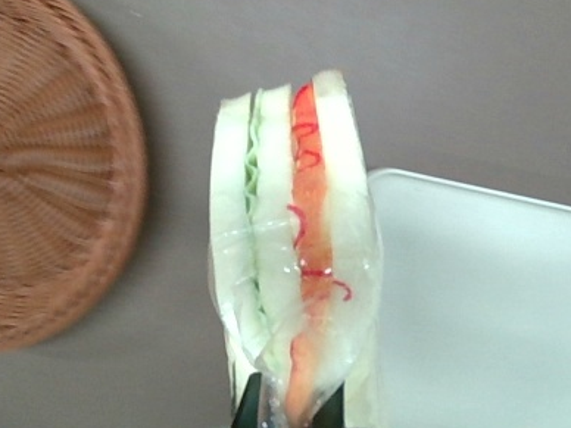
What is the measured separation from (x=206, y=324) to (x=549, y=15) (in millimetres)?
364

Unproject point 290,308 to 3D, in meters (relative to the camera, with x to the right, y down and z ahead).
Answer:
(0.002, 0.025, 0.153)

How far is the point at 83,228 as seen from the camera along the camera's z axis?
46.4cm

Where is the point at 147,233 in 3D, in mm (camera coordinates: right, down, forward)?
(-110, 16, 476)

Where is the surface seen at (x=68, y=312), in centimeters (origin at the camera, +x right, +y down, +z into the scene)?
(-15.8, 7.3, 43.4)

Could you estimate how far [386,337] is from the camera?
18.28 inches

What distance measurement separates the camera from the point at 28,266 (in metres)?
0.479

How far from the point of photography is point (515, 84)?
422mm

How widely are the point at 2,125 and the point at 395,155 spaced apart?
0.304m

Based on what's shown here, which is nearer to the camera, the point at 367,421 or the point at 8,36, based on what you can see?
the point at 367,421

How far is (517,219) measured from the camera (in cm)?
43.5

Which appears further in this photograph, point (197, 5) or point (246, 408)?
point (197, 5)

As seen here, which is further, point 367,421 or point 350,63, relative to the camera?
point 350,63

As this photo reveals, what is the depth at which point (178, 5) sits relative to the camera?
44.4cm

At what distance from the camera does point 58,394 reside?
1.673ft

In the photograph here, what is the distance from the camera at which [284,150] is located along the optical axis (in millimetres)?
177

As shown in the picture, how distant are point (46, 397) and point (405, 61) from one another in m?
0.414

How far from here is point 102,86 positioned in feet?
1.306

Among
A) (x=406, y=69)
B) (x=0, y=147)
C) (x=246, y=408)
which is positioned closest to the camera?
(x=246, y=408)

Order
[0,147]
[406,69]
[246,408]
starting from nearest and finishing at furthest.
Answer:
[246,408]
[406,69]
[0,147]

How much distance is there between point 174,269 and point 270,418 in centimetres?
34.9

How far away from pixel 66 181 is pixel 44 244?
0.183ft

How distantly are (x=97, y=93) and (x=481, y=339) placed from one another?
0.358 meters
